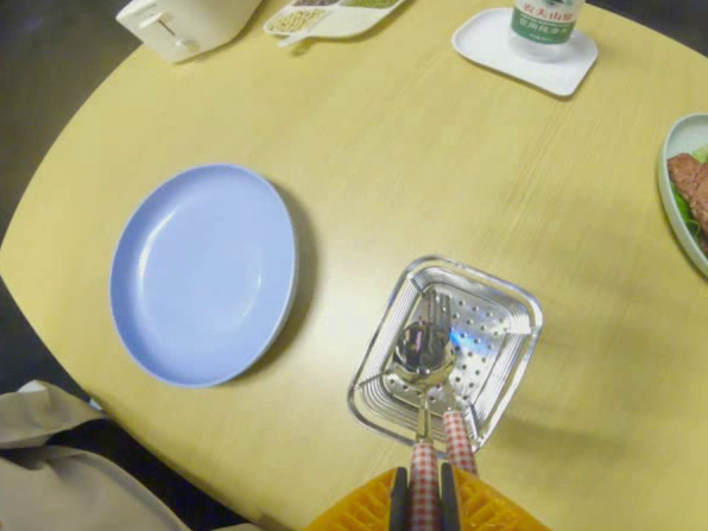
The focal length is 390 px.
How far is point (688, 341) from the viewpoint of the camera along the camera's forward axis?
9.17 inches

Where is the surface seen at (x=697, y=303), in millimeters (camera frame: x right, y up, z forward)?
(290, -25, 236)

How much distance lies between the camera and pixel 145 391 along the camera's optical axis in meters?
0.354

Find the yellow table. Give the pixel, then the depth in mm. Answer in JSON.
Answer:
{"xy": [399, 164], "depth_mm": 330}

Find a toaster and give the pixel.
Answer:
(194, 0)

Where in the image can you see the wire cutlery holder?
[447, 348]

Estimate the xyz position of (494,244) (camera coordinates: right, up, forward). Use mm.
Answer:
(110, 22, 295)

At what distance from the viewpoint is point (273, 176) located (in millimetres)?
361

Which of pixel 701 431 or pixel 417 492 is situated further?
pixel 701 431

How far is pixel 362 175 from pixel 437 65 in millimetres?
161

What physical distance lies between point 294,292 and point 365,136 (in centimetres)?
17.5

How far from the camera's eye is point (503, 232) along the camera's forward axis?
0.295m

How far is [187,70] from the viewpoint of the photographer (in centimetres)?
44.6

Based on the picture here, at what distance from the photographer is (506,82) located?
322 millimetres

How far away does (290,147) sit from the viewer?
363 mm

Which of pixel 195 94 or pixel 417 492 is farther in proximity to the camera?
pixel 195 94

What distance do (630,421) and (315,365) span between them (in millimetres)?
273

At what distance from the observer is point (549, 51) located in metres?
0.301

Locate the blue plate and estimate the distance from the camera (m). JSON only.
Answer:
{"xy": [203, 273], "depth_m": 0.348}

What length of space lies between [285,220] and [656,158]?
1.117 ft

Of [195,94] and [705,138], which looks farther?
[195,94]
